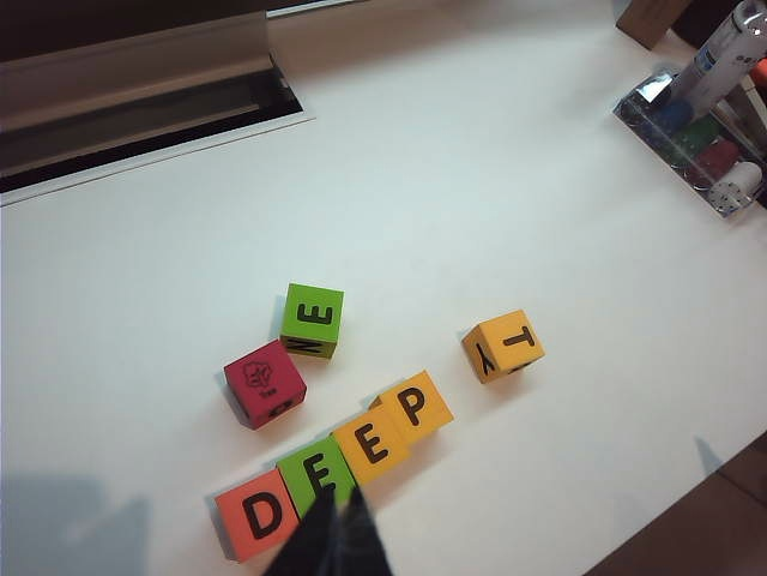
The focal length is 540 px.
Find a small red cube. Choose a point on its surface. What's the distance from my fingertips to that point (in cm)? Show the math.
Where the fingertips would meet: at (340, 507), depth ≈ 9.5 cm
Small red cube: at (265, 382), depth ≈ 45.3 cm
Ahead = object depth − fingertip depth = 45.3 − 9.5 = 35.8 cm
Right of the fingertips ≈ -9.8 cm
Down from the fingertips ≈ 3.9 cm
Total distance = √(ahead² + right² + down²) = √(35.8² + (-9.8)² + 3.9²) = 37.3 cm
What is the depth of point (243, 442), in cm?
47.9
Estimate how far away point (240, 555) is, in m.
0.400
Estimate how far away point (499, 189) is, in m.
0.655
